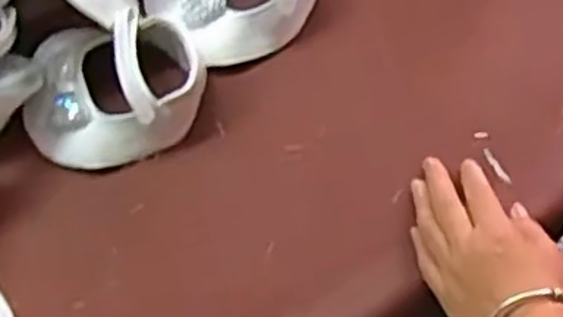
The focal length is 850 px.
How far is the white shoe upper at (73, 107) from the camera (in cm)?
64.1
